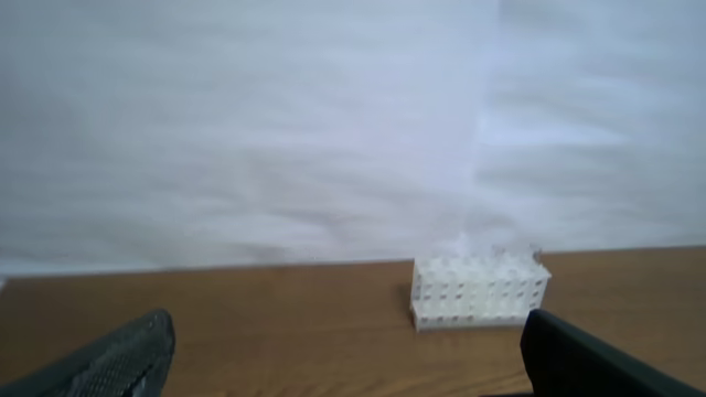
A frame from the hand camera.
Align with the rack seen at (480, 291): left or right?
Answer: right
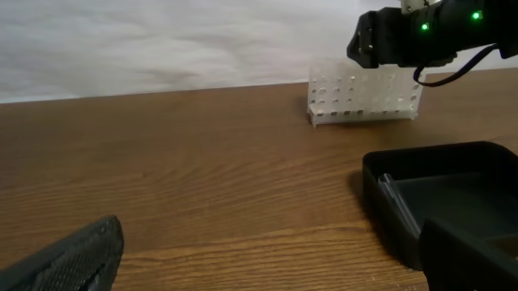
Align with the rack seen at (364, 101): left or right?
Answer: right
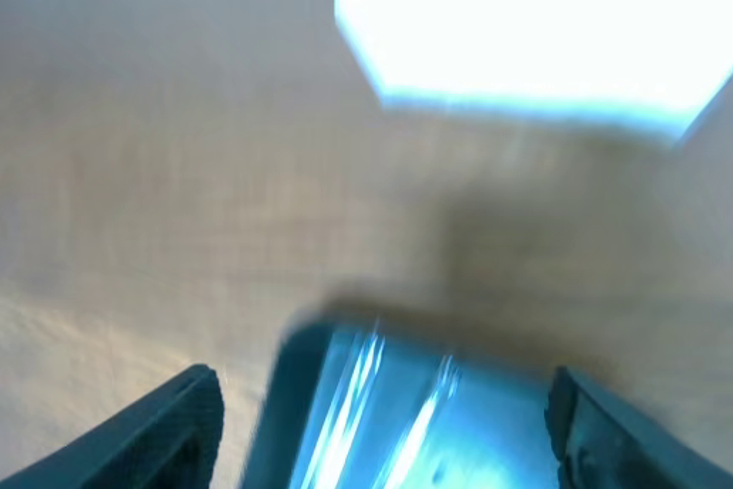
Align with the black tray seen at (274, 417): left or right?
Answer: left
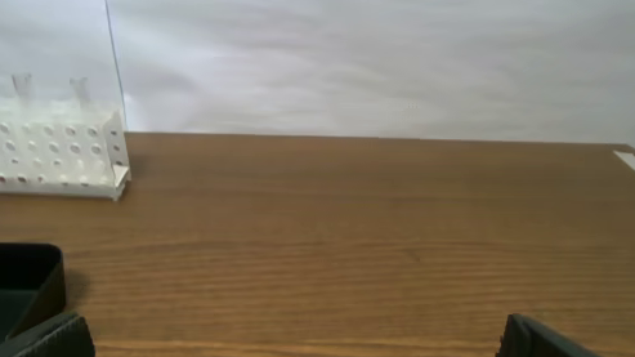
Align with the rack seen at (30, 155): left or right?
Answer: left
